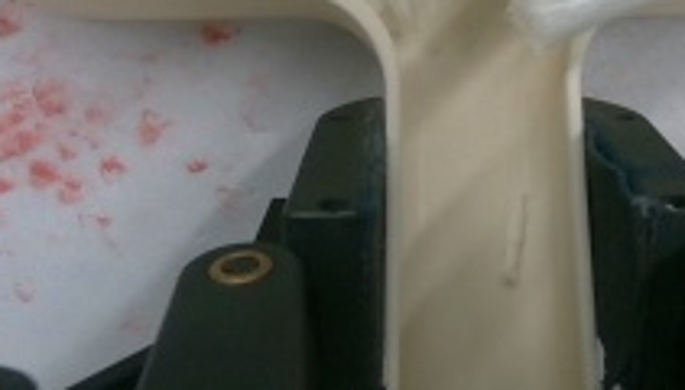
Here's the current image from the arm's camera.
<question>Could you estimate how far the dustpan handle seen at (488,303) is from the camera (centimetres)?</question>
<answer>8.5</answer>
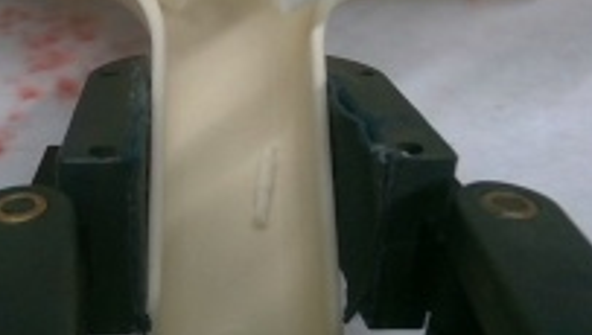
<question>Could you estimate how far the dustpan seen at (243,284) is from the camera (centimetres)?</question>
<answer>8.9</answer>
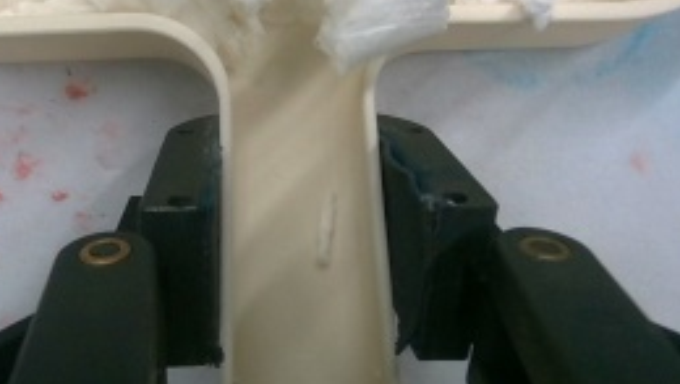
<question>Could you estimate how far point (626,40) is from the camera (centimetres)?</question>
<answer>12.5</answer>
